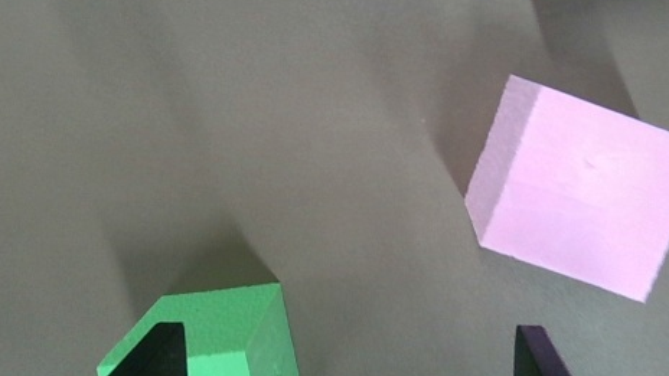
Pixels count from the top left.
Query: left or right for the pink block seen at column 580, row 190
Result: Right.
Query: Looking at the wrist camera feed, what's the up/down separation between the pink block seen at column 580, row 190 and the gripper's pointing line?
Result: Up by 1.7 in.
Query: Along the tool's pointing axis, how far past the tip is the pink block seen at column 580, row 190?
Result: 1.3 in.
